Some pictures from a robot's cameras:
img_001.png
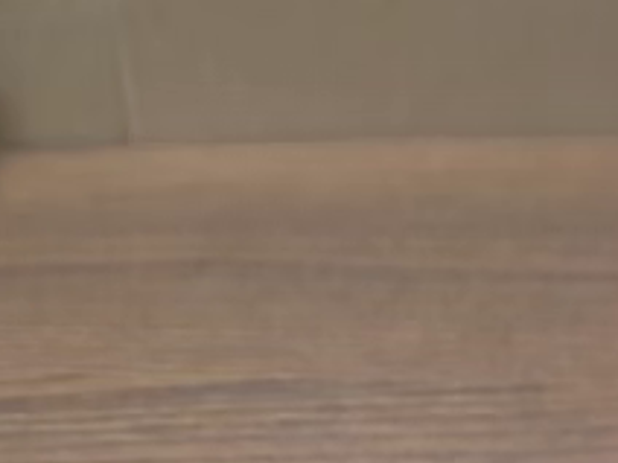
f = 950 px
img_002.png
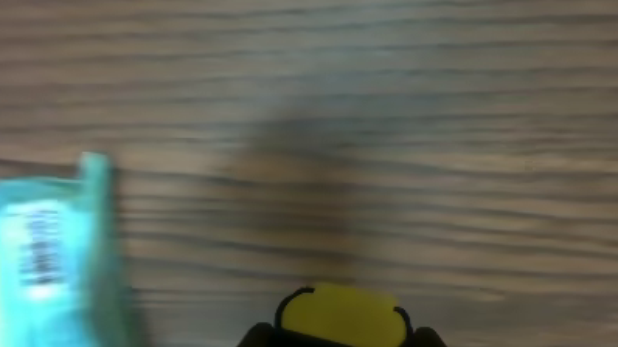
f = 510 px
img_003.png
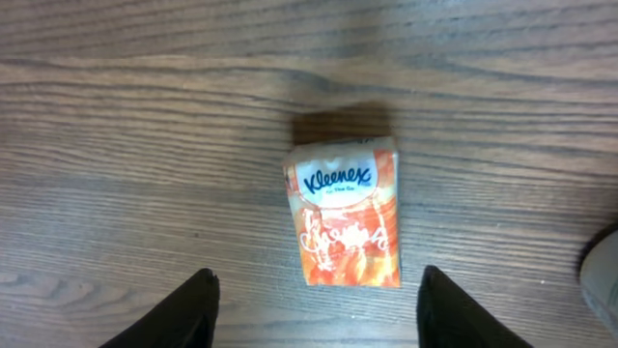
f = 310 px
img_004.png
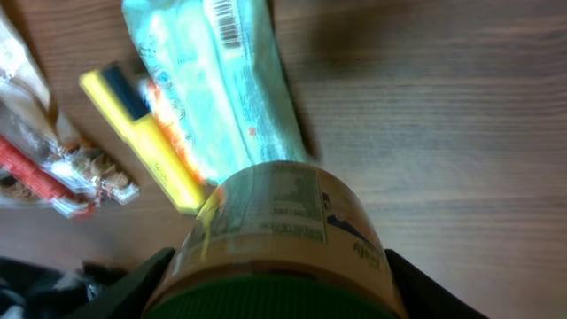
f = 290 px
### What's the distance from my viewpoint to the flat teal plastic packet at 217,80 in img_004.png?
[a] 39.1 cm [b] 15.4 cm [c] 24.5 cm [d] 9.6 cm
b

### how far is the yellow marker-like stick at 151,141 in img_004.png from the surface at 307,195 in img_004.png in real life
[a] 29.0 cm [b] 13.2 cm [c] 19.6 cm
b

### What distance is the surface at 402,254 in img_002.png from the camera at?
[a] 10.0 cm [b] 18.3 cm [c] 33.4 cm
b

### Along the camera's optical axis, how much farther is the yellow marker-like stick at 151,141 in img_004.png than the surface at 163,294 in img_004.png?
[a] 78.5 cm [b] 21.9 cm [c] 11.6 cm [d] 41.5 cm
c

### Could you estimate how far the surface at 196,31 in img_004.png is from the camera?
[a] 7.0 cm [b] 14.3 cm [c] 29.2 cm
b

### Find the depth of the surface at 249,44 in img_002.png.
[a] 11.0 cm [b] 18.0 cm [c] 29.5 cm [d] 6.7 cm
b

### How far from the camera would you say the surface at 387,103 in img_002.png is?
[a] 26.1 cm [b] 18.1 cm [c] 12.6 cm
b

